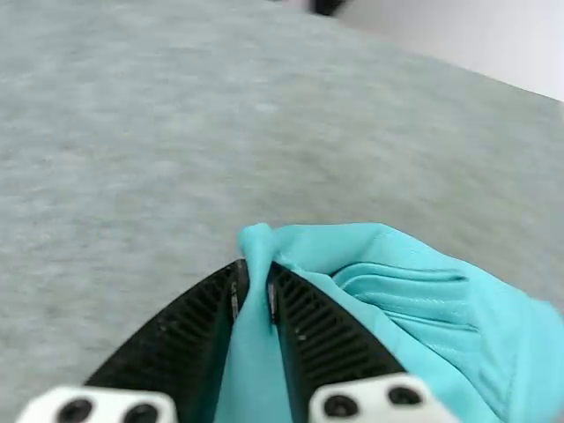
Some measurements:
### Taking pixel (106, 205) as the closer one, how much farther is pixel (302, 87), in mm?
91 mm behind.

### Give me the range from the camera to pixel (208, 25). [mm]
348 mm.

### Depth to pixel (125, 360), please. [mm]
Roughly 86 mm.

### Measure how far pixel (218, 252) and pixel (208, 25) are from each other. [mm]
About 196 mm apart.

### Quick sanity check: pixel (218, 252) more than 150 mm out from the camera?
Yes.

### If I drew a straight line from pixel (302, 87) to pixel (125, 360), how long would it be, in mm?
The distance is about 323 mm.

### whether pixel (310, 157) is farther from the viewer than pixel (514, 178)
No.

